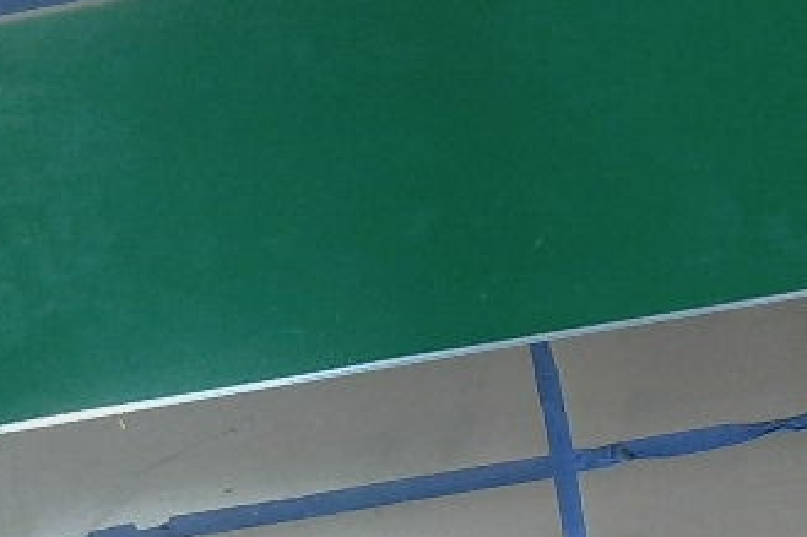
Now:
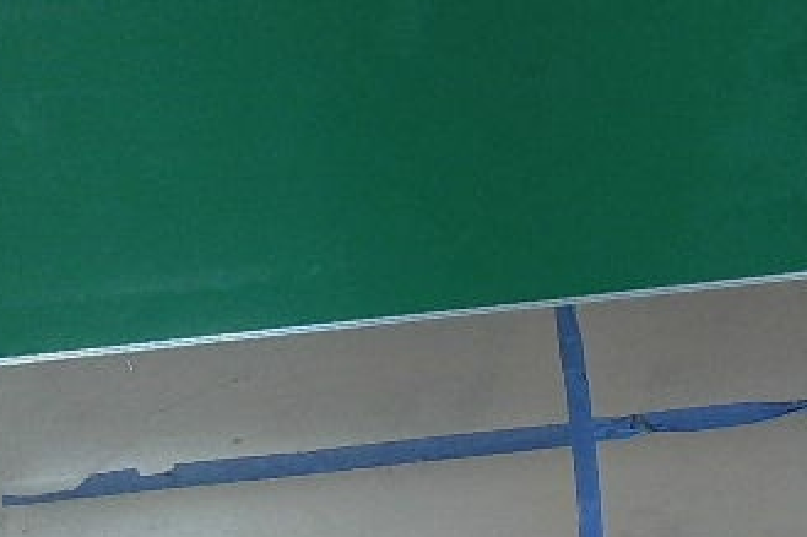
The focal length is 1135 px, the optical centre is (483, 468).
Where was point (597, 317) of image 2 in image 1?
[571, 351]
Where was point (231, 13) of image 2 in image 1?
[191, 84]
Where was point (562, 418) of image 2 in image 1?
[543, 450]
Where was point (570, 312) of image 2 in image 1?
[545, 348]
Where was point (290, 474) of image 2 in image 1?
[282, 520]
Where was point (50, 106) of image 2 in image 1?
[25, 184]
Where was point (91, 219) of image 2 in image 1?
[69, 290]
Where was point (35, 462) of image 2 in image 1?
[38, 521]
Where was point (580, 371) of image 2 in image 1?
[558, 404]
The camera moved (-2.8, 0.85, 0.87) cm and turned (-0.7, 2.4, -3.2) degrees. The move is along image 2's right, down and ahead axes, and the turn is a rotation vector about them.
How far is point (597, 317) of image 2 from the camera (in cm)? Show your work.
Match in image 1: (571, 351)
Lens distortion: small
Without the rotation = (571, 351) rotated by (0.7, -2.4, 3.2) degrees = (530, 341)
Disparity in x = 530 - 597 = -67 px
Pixels from centre = 530 - 483 = 47 px
Depth = (focal length * move right - pixels from centre * move ahead) / disparity = (1135 * (-2.8) - 47 * 0.87) / (-67) = (-3178 - 40.89) / (-67) = -3218.89 / (-67) = 48.0 cm
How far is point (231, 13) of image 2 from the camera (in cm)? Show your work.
Match in image 1: (191, 84)
Lens distortion: small
Without the rotation = (191, 84) rotated by (0.7, -2.4, 3.2) degrees = (161, 47)
Disparity in x = 161 - 231 = -70 px
Pixels from centre = 161 - 483 = -322 px
Depth = (focal length * move right - pixels from centre * move ahead) / disparity = (1135 * (-2.8) - (-322) * 0.87) / (-70) = (-3178 - (-280.14)) / (-70) = -2897.86 / (-70) = 41.4 cm
